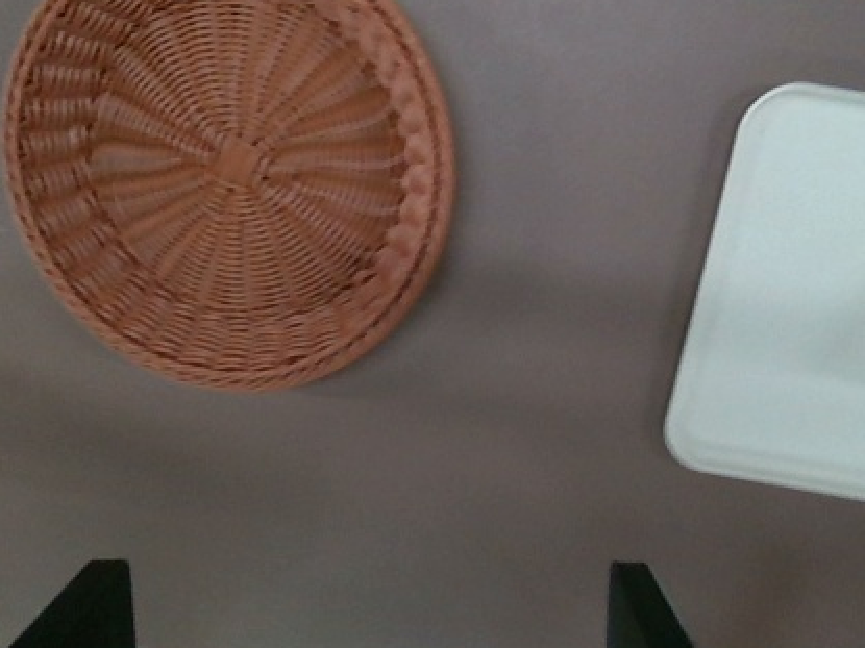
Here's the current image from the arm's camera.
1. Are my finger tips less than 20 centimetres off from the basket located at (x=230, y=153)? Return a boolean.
False
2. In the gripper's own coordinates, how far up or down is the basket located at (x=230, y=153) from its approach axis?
9.6 centimetres up
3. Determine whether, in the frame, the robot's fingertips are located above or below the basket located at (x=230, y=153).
Below
